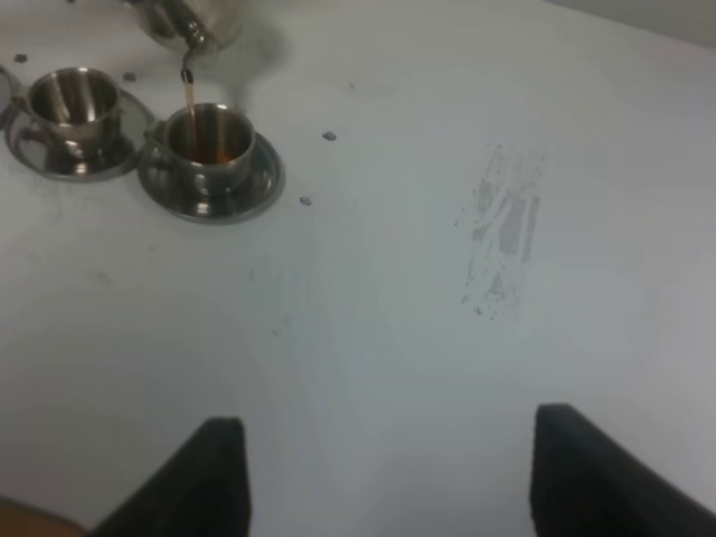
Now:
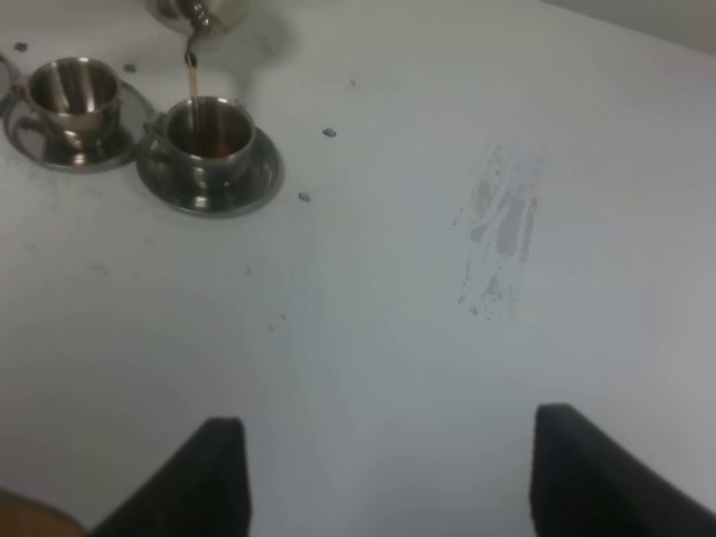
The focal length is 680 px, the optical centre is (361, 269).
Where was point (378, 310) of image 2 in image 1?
[382, 312]
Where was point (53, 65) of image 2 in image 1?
[52, 76]
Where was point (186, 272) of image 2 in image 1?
[189, 279]
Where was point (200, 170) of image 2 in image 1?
[202, 177]
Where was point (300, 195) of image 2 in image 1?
[301, 199]
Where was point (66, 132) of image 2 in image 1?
[67, 142]
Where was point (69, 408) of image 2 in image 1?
[77, 418]
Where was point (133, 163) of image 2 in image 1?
[135, 172]
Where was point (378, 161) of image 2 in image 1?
[379, 163]
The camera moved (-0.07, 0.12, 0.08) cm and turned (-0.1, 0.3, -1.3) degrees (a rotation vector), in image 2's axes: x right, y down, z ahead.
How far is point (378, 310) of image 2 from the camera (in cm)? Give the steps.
In image 1: (382, 312)
Lens distortion: small
With the camera's turn undone = (382, 312) rotated by (0.1, -0.3, 1.3) degrees = (377, 311)
Shift in x = 377 − 378 = -1 px, too small to triangulate
Depth by eye ≈ 42.7 cm
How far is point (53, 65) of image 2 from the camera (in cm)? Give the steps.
In image 1: (52, 76)
Lens distortion: small
With the camera's turn undone = (52, 76) rotated by (0.1, -0.3, 1.3) degrees = (52, 67)
Shift in y = 67 − 65 = 2 px, too small to triangulate
Depth by eye ≈ 44.3 cm
